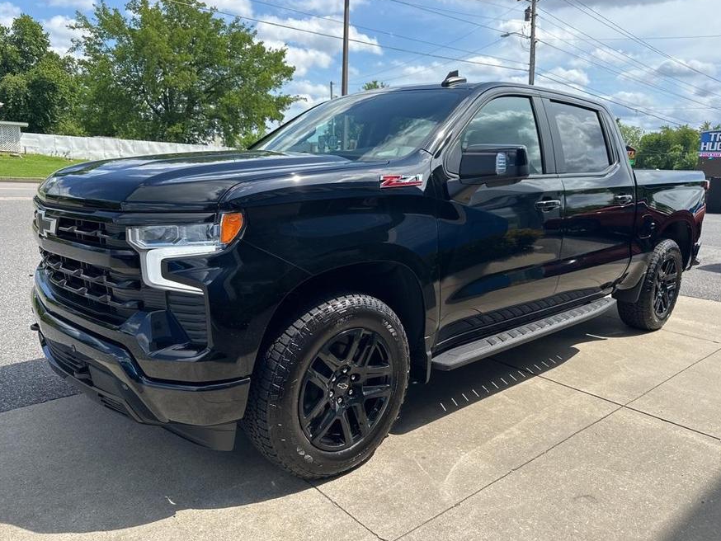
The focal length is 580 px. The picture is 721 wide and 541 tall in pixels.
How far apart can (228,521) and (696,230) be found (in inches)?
202

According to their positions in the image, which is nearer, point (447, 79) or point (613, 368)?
point (447, 79)

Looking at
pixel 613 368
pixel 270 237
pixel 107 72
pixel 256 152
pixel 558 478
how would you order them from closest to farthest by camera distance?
1. pixel 270 237
2. pixel 558 478
3. pixel 256 152
4. pixel 613 368
5. pixel 107 72

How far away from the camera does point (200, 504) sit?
262cm

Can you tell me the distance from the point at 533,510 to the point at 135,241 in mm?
2076

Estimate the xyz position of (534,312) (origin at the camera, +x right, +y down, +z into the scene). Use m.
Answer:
(1.18, 0.28, 3.94)

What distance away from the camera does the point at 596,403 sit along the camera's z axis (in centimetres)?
377

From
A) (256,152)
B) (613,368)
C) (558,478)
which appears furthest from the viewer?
(613,368)

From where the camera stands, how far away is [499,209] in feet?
11.0

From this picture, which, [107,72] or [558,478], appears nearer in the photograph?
[558,478]

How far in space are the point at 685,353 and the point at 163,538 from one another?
4.30 m

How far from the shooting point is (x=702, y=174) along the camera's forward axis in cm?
573

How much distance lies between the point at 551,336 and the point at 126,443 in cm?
372

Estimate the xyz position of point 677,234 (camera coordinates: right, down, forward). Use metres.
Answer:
(2.98, -0.34, 5.46)

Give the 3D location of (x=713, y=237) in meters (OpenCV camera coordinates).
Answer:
(8.57, -0.79, 14.12)

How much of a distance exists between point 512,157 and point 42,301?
103 inches

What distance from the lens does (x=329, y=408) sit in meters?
2.75

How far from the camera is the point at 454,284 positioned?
10.4 feet

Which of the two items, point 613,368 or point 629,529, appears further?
point 613,368

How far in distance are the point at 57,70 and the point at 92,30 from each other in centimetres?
1970

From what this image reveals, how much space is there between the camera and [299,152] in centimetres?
359

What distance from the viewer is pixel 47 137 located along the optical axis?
37.4 metres

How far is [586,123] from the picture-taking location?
4.54 m
